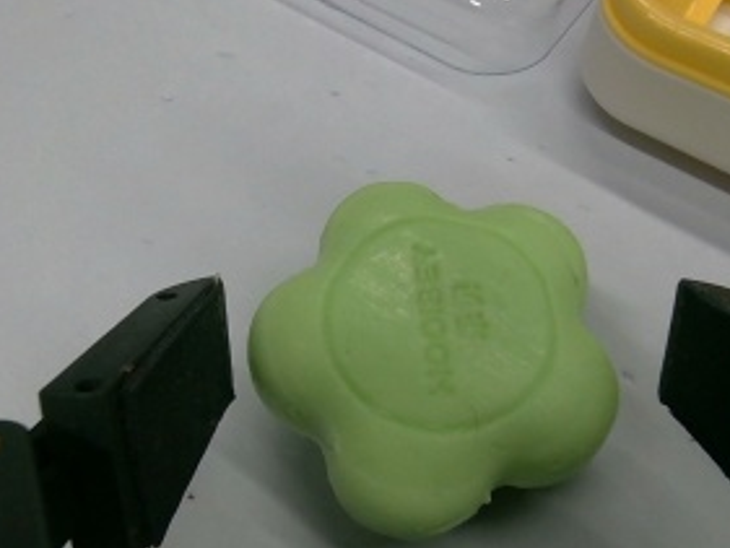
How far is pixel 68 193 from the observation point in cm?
15.1

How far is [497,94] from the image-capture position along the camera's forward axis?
0.528 feet

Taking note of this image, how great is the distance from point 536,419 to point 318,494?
0.051 meters

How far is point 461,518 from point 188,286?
0.056 meters

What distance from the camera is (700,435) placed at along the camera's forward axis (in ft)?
0.273

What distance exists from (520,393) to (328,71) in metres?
0.117

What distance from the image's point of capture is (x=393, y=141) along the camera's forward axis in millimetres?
155

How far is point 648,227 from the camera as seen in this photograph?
0.139 metres

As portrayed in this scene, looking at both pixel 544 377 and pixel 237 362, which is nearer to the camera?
pixel 544 377

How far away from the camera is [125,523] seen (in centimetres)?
6.6

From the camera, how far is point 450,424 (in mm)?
86

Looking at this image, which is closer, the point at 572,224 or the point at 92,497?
the point at 92,497

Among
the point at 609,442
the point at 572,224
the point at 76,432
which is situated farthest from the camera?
the point at 572,224

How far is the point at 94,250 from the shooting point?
0.469 ft

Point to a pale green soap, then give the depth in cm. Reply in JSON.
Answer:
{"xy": [435, 357], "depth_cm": 9.0}

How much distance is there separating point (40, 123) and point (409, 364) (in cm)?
13.4

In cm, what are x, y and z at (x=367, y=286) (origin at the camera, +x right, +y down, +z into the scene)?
(0.1, 0.2, 9.7)

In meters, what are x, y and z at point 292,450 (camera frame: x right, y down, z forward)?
(-0.015, 0.037, 0.119)
